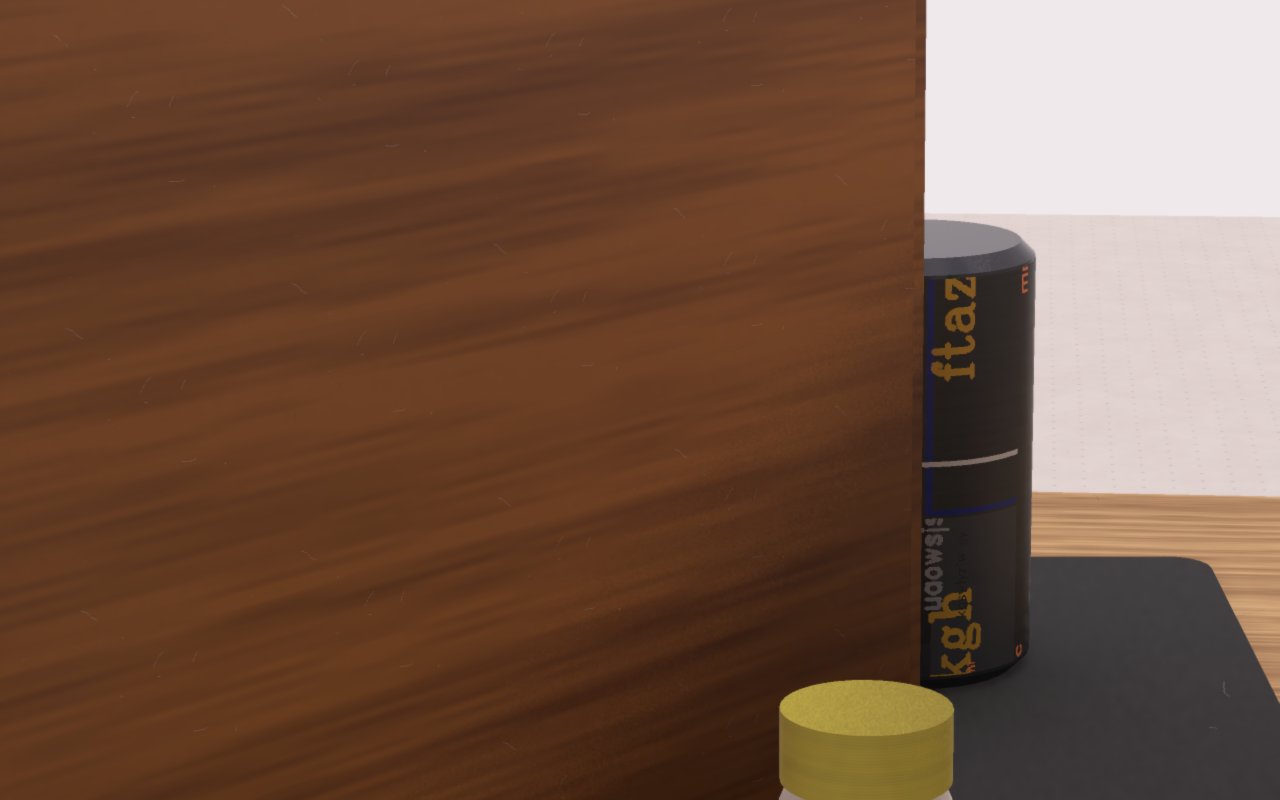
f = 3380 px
what is distance of point (280, 178) to the camera
Roughly 67.1 cm
depth of point (354, 545)
Roughly 70.1 cm
For this image, determine the depth of point (672, 374).
Roughly 76.4 cm
How far does point (273, 459) sit from point (1027, 596)?
Roughly 32.9 cm
